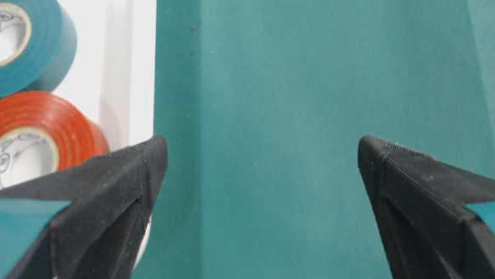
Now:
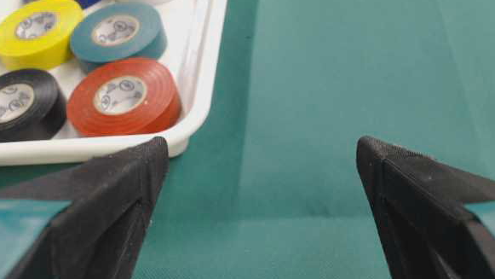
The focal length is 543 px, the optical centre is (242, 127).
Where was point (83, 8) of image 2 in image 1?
out of view
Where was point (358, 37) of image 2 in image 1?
[346, 30]
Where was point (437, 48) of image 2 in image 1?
[456, 54]
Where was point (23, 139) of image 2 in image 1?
out of view
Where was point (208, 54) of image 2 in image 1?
[137, 119]
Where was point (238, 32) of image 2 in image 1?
[176, 18]
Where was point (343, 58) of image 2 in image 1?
[327, 71]
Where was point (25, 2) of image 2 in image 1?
out of view
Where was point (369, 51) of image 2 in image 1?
[362, 59]
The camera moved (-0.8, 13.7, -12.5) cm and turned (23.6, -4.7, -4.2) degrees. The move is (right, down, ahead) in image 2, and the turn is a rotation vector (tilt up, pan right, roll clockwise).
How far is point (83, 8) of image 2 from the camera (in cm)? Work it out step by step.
In image 1: out of view, so can't triangulate
Depth ~ 47.7 cm
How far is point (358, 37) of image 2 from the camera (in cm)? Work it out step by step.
In image 1: (346, 30)
Lens distortion: small
Without the rotation = (346, 30) rotated by (-23.6, 4.7, 4.2) degrees = (394, 267)
Parallax in y = 267 - 37 = 230 px
Pixels from centre = 267 - 127 = 140 px
Depth = (focal length * move down - pixels from centre * move ahead) / parallax = (543 * 13.7 - 140 * (-12.5)) / 230 = (7439.1 - (-1750)) / 230 = 9189.1 / 230 = 40.0 cm
